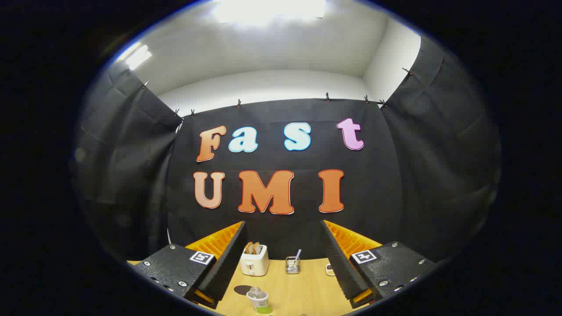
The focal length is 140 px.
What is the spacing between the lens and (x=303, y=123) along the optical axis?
36.97 inches

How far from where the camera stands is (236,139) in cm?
96.0

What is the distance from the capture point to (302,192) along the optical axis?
0.80 metres

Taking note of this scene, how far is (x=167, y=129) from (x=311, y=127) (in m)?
1.31

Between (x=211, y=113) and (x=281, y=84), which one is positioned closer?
(x=211, y=113)

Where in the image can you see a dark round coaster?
(243, 289)

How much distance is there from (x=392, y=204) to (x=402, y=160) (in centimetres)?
35.7

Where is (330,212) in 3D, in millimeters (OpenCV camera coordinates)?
(266, 320, 750)

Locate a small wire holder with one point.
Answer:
[293,264]

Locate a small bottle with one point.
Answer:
(258, 300)

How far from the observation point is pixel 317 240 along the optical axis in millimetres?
710

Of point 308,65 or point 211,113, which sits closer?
point 211,113

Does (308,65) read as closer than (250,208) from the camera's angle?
No

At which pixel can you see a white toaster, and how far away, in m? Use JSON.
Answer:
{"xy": [254, 260], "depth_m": 0.521}

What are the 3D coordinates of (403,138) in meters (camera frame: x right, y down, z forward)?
(0.869, -0.216, 0.768)

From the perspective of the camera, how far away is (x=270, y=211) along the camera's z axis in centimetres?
78.1

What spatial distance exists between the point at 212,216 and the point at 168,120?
1.11 meters

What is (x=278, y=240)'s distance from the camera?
73.0cm

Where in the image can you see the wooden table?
(303, 289)

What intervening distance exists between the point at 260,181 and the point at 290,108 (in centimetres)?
64.9

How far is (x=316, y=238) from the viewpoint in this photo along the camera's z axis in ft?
2.34

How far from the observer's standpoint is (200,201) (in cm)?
85.4
